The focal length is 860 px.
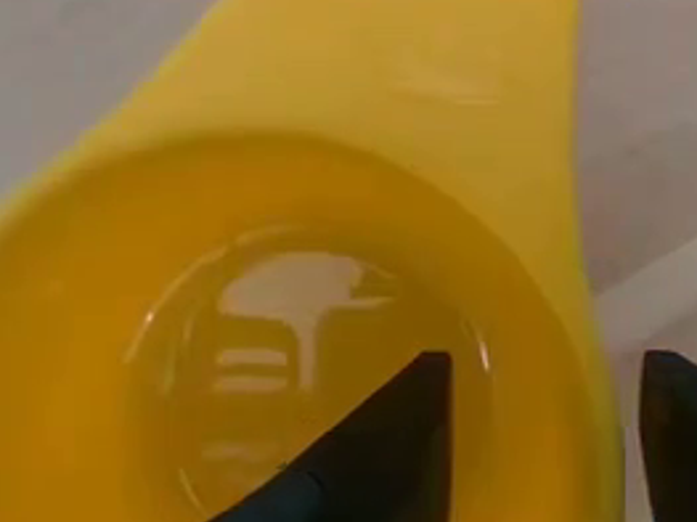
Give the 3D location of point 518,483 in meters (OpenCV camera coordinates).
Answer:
(0.022, 0.029, 0.111)

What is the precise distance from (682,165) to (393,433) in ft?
0.25

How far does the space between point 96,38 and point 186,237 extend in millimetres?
45

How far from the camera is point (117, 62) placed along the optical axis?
0.459 ft

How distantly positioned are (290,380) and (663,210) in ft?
0.21

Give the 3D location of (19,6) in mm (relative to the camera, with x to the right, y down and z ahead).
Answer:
(-51, -40, 142)

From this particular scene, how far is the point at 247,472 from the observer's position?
0.421 ft

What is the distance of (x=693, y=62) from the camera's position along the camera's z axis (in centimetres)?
13.1

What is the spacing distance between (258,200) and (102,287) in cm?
2.2

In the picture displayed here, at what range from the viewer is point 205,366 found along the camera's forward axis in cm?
12.7

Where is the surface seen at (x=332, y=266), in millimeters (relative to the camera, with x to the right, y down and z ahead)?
(-2, 1, 125)

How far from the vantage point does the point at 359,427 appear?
82mm

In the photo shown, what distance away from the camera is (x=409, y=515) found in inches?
2.81

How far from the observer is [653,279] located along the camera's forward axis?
0.13 meters

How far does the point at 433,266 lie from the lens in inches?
4.61

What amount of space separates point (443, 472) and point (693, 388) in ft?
0.09

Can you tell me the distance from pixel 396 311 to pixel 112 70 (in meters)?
0.06

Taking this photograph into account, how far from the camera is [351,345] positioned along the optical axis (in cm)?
12.5
